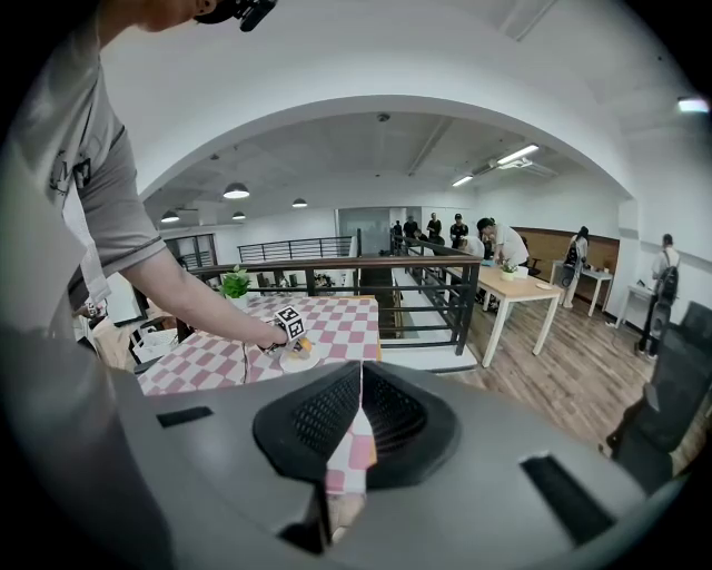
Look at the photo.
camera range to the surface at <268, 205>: 5.80 meters
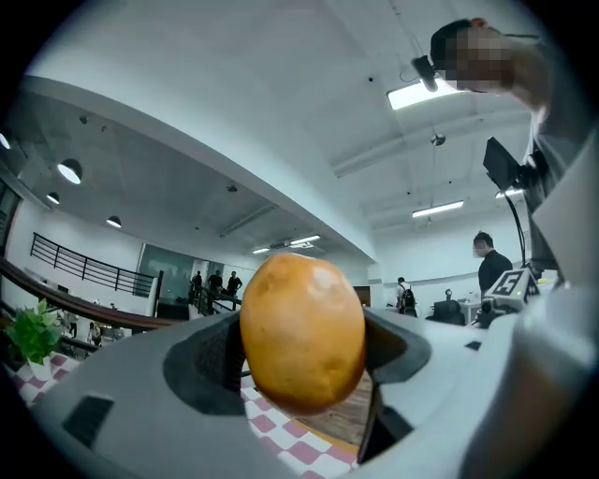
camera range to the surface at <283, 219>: 4.41 meters
